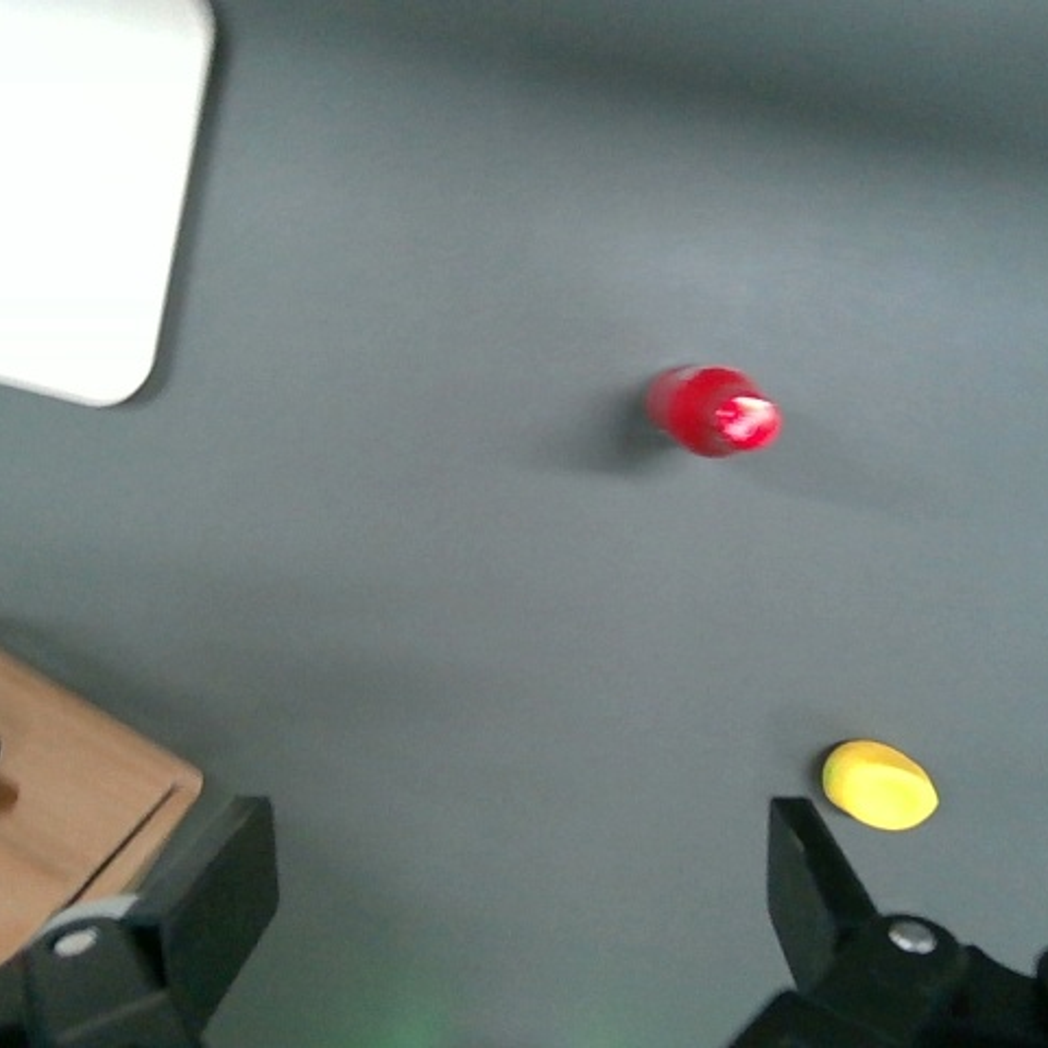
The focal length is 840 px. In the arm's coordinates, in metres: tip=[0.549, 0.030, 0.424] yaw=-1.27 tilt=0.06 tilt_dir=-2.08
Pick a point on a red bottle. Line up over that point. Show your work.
Red bottle: pixel (717, 413)
Where the gripper would land: (526, 492)
Offset right in the image ≈ 0.097 m
Offset up in the image ≈ 0.060 m
Image right, in the arm's axes = (cos(yaw), sin(yaw)) = (cos(-1.27), sin(-1.27)) = (0.296, -0.955)
Image up, in the arm's axes = (-sin(yaw), cos(yaw)) = (0.955, 0.296)
Move = offset right × image right + offset up × image up = 0.097 × (0.296, -0.955) + 0.060 × (0.955, 0.296) = (0.086, -0.075) m
Goal = tip + move = (0.549, 0.030) + (0.086, -0.075) = (0.635, -0.045) m
Distance to move = √(0.086² + (-0.075)²) = 0.114 m
Lined up already (within 0.02 m)? 0.114 ≥ 0.02, so no
